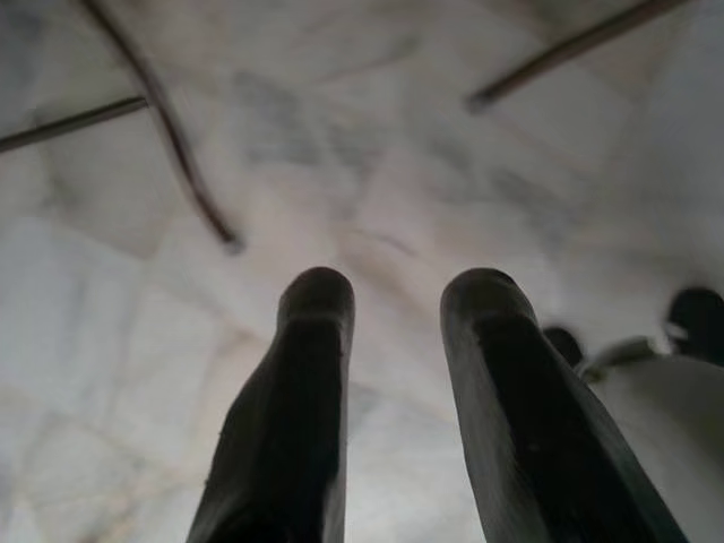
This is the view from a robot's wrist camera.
the spot at 498,199 camera range (cm) = 61
distance from the pale floor at pixel 341,146 to the spot at 498,199 (cm) = 23
the spot at 88,163 depth (cm) = 78
the spot at 65,195/the pale floor at pixel 341,146 farther from lens = spot at 65,195
far object the spot at 526,180 vs the spot at 113,181 = spot at 113,181
the spot at 460,158 depth (cm) = 63
sensor-to-spot at 65,485 distance (cm) = 75
